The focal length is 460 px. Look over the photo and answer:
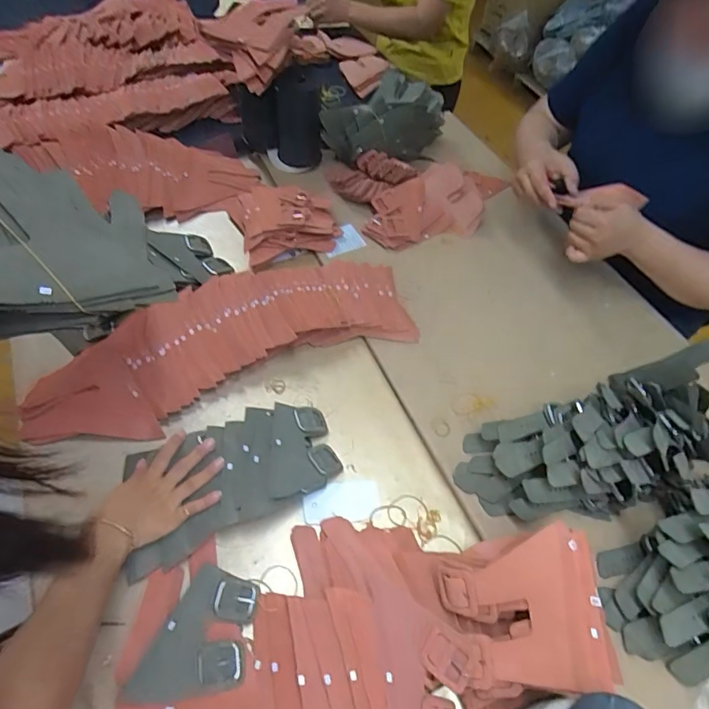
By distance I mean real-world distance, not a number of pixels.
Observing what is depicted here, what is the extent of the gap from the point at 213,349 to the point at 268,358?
8.6cm

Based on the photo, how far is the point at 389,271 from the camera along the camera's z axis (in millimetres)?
869

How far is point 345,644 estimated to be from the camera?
1.619 ft

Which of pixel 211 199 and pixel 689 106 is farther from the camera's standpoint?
pixel 211 199

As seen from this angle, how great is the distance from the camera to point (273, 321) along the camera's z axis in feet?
2.361

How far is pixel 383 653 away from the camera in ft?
1.602

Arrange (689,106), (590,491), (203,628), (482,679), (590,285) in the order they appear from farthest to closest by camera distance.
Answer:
(590,285)
(689,106)
(590,491)
(203,628)
(482,679)

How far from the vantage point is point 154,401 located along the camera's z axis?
26.42 inches

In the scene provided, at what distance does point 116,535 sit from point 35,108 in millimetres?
914

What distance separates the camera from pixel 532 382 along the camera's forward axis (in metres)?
0.748

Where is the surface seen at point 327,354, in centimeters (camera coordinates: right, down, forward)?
(-4.4, 0.1, 76.6)

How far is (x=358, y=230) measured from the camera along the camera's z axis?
911 millimetres

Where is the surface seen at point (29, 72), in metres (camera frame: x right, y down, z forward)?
(-0.709, -0.616, 1.011)

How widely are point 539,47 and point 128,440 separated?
2.716 m

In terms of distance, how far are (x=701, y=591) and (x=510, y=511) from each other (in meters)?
0.211

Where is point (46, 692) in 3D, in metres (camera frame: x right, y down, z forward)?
(-0.233, 0.256, 0.351)

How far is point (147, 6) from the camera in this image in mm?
1203

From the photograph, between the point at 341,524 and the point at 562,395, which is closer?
the point at 341,524

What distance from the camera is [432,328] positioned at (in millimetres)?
800

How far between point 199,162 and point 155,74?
268mm

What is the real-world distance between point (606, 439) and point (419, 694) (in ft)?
1.209

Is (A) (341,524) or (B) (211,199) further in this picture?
(B) (211,199)

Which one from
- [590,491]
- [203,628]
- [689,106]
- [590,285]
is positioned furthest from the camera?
[590,285]
